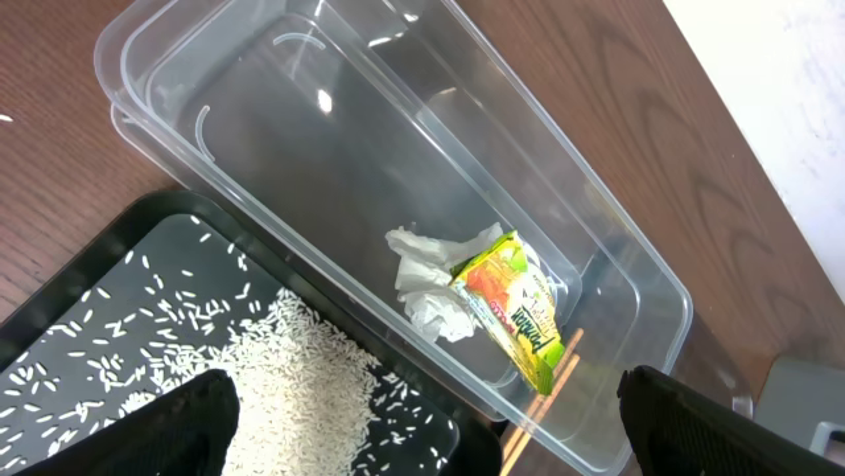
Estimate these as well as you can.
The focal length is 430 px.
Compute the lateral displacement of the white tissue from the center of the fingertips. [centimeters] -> right: 0.3 centimetres
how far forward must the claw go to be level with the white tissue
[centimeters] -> about 17.4 centimetres
